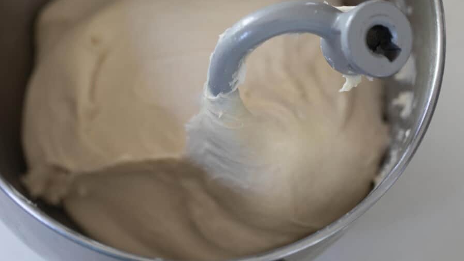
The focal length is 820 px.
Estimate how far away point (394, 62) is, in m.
0.361
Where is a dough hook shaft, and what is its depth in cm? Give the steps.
Location: (338, 30)
Endpoints: (215, 47), (410, 32)
Size in pixels = √((410 - 215)² + (47 - 32)²) = 196 px
Real size ≈ 8.8 cm
Depth = focal length × real size / size in pixels = 820 × 8.8 / 196 = 36.8 cm
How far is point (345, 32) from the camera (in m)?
0.358
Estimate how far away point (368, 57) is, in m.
0.356
